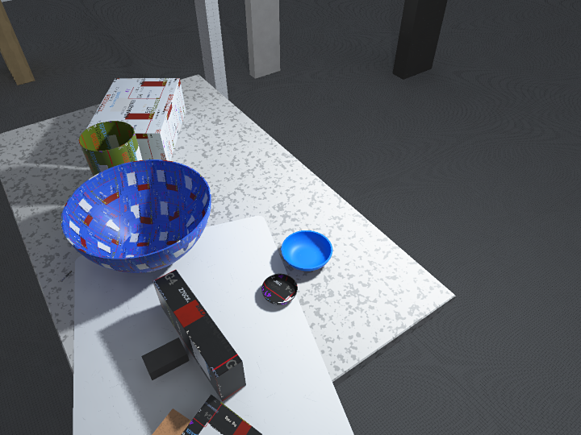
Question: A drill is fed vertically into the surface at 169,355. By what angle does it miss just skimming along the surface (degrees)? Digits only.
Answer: 90

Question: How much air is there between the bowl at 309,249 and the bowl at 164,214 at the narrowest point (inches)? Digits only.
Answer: 5.3

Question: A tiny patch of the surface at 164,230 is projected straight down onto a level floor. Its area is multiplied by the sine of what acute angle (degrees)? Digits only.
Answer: 89

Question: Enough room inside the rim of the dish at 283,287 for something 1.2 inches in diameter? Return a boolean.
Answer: true

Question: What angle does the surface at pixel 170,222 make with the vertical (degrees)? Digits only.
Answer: 46

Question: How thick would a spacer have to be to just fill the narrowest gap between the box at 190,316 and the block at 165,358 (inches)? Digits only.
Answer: 0.2

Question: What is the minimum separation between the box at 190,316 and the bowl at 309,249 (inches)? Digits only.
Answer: 6.6

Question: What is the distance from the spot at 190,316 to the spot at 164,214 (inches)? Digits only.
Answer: 11.2

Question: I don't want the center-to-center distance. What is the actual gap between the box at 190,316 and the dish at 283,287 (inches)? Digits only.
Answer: 4.0

